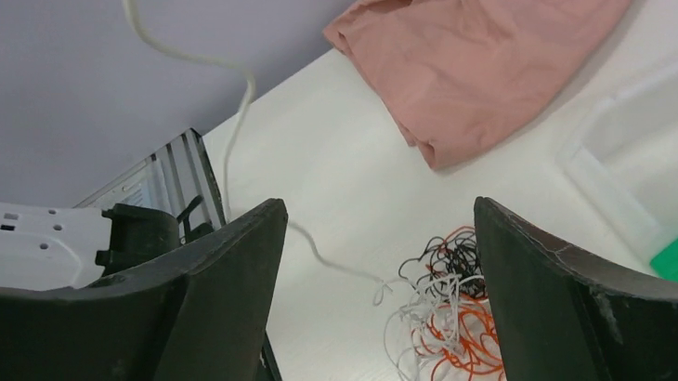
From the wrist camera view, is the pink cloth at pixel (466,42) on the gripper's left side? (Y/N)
N.

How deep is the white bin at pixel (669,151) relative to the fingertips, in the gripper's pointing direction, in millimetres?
Approximately 165 millimetres.

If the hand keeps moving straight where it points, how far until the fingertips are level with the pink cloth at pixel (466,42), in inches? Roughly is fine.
Roughly 15 inches.

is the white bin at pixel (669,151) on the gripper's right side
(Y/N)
Y.

